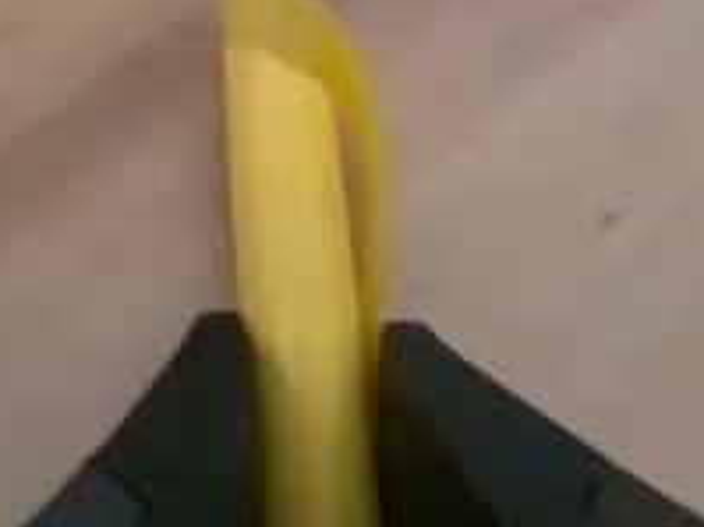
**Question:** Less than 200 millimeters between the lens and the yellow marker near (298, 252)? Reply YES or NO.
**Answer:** YES.

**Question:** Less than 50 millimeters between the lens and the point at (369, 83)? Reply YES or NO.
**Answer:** NO.

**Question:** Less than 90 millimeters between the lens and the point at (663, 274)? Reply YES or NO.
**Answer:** NO.

